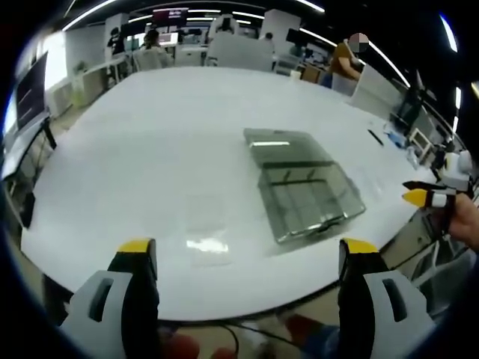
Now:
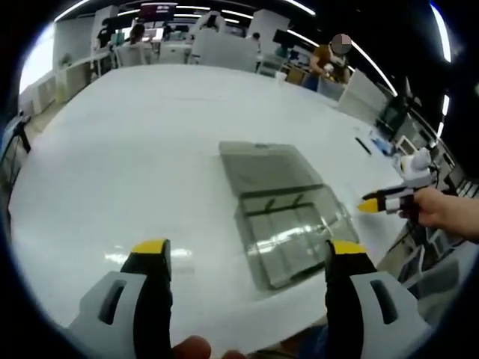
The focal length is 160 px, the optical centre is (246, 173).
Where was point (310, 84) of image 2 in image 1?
[325, 81]
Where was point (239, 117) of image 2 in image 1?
[260, 111]
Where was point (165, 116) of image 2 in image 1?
[194, 110]
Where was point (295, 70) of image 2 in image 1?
[310, 69]
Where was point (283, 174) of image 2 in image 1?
[298, 154]
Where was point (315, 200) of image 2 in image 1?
[327, 177]
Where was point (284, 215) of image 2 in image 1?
[300, 187]
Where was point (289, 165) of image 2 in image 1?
[303, 148]
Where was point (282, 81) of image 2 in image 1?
[297, 79]
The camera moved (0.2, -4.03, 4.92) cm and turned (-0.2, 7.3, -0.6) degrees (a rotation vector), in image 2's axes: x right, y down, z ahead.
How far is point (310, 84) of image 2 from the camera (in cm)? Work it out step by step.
Same point in image 1: (325, 81)
Lens distortion: too large to triangulate
Depth by eye ≈ 134.3 cm
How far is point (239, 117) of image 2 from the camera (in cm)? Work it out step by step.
Same point in image 1: (260, 111)
Lens distortion: small
Without the rotation = (260, 111) rotated by (0.2, -7.3, 0.6) degrees = (240, 111)
Parallax in y = 111 − 117 = -6 px, too small to triangulate
Depth by eye ≈ 41.7 cm
